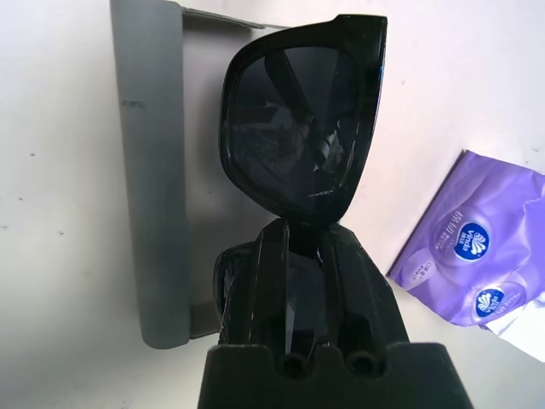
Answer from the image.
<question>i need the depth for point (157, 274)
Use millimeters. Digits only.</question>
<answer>147</answer>
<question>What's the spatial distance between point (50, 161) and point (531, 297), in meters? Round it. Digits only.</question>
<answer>0.30</answer>
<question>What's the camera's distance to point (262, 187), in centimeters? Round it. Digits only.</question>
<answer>13</answer>
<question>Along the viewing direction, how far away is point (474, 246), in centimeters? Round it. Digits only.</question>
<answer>23</answer>
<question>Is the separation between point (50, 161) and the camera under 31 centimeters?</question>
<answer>Yes</answer>
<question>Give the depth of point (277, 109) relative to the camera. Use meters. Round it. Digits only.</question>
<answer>0.12</answer>
